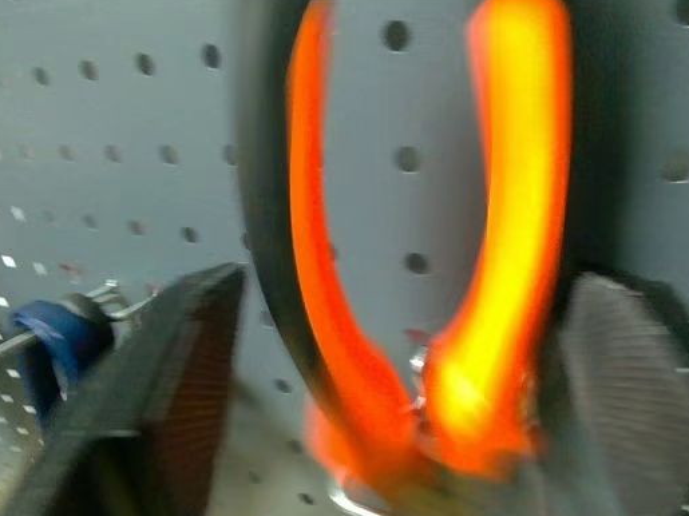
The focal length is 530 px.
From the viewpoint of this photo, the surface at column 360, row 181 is 12 centimetres away.
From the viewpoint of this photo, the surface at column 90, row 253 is 19 centimetres away.
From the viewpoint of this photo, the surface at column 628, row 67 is 9 centimetres away.
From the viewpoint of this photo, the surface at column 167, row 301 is 8 centimetres away.
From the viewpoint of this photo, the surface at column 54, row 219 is 19 centimetres away.
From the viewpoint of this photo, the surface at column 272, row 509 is 20 centimetres away.
